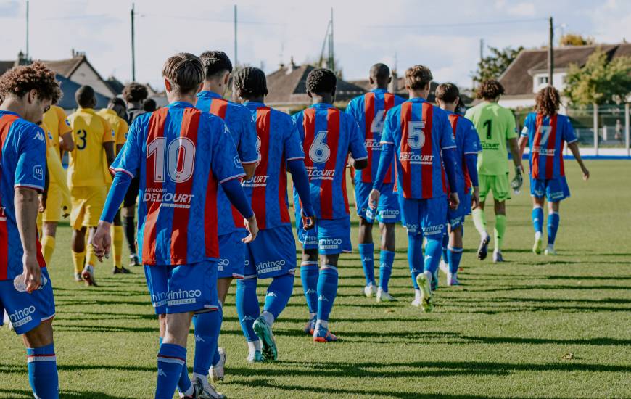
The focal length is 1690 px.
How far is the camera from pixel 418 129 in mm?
15391

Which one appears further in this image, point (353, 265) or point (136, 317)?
point (353, 265)

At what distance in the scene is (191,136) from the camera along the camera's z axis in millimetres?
8758

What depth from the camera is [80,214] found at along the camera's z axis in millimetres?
18906

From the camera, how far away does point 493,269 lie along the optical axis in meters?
21.0

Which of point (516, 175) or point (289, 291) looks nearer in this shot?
point (289, 291)

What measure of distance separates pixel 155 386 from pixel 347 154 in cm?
350

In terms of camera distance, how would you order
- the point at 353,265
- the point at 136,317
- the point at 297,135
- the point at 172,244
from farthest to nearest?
the point at 353,265, the point at 136,317, the point at 297,135, the point at 172,244

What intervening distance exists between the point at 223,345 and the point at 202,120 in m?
4.48

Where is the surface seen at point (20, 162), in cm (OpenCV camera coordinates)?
(-142, -18, 815)

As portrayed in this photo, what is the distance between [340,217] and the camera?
13.5 metres

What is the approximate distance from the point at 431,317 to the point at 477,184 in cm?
263

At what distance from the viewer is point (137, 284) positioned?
19203 millimetres

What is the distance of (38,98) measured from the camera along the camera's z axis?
875 centimetres

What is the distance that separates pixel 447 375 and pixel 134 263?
38.3ft

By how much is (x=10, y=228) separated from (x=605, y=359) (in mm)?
5131

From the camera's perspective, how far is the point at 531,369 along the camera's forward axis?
37.8ft

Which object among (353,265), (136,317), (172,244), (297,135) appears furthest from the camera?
(353,265)

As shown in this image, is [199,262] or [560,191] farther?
[560,191]

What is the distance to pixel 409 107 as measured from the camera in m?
15.4

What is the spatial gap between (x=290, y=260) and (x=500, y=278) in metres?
7.97

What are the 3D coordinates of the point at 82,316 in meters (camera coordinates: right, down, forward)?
(-2.16, 1.08, 15.60)

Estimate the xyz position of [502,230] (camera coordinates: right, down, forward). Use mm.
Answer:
(2493, 411, 22516)
